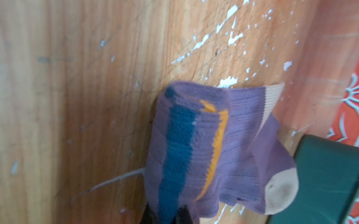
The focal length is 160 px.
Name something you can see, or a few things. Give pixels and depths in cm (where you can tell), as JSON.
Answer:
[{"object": "purple sock", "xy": [237, 152]}, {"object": "paint-flecked tabletop", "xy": [69, 99], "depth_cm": 5.6}]

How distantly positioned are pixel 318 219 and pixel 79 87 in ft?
1.245

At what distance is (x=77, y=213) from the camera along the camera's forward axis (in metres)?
0.069

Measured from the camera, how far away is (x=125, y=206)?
0.283ft

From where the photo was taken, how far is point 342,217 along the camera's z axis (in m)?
0.254

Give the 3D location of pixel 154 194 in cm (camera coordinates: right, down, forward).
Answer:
(-1.2, 3.8, 7.4)

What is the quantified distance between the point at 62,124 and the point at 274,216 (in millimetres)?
391

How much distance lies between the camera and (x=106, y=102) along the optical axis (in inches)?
2.56

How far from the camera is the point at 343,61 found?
0.361 m

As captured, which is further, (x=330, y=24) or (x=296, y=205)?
(x=296, y=205)

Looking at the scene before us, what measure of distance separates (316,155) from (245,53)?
270 millimetres

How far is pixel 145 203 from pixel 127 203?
1.4 cm

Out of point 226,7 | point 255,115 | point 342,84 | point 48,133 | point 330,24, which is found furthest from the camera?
point 342,84

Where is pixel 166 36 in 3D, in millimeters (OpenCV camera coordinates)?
(-7, -35, 76)

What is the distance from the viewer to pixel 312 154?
11.49 inches

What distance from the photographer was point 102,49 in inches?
2.32

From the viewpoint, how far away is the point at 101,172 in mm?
71

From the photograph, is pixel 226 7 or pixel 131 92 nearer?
pixel 131 92
